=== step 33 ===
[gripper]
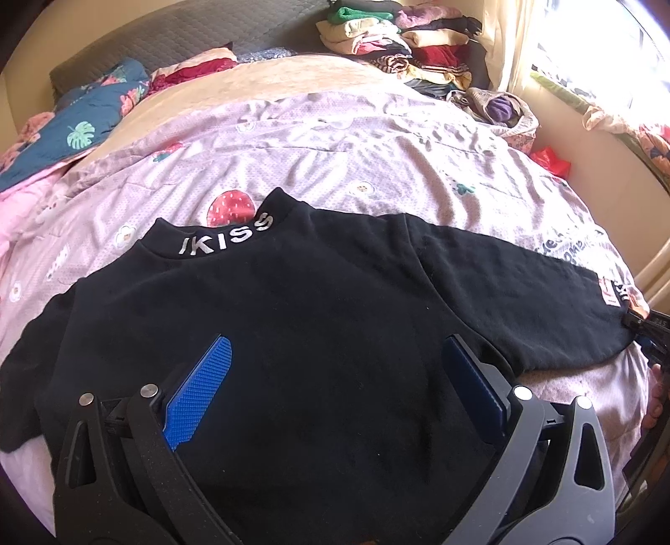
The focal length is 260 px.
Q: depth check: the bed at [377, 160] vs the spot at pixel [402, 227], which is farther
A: bed at [377, 160]
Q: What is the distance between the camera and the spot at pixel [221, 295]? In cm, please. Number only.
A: 18.1
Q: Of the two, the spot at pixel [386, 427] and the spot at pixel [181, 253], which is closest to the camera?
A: spot at pixel [386, 427]
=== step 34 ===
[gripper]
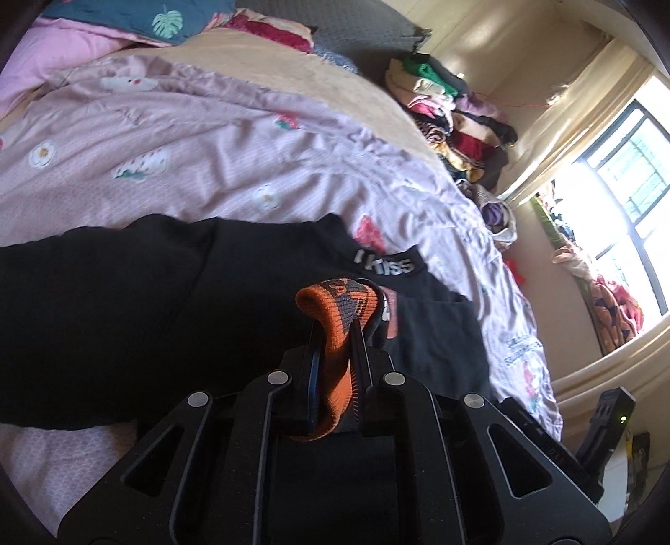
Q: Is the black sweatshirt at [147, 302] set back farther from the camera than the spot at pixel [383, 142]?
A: no
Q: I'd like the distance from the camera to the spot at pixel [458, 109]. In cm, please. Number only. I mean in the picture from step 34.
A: 130.6
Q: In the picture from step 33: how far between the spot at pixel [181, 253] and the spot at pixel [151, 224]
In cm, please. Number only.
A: 9.3
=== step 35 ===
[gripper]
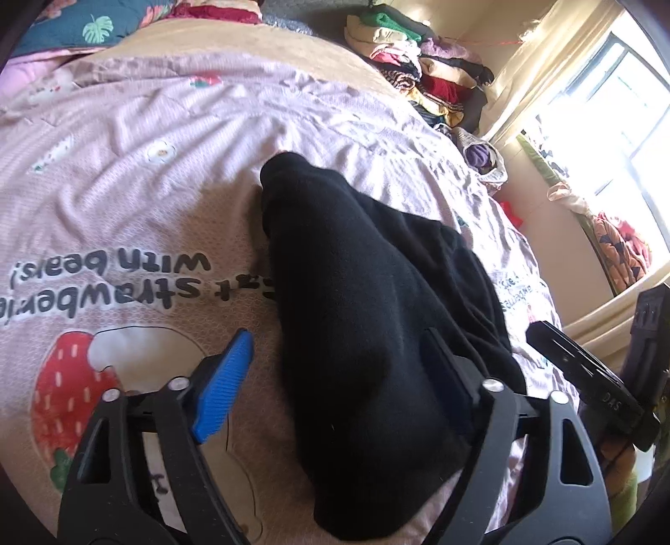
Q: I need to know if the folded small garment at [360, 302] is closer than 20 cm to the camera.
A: yes
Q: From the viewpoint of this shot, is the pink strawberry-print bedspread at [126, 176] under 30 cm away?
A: yes
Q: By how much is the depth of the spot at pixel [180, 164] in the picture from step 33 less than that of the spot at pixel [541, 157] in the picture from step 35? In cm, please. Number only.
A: 86.6
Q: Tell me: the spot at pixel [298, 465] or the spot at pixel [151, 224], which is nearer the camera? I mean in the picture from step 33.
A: spot at pixel [298, 465]
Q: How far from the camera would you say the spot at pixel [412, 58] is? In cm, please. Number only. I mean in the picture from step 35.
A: 107.9
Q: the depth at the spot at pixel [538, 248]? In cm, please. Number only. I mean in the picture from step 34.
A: 139.0
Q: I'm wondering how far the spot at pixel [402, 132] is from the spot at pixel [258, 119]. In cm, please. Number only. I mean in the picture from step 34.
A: 69.6
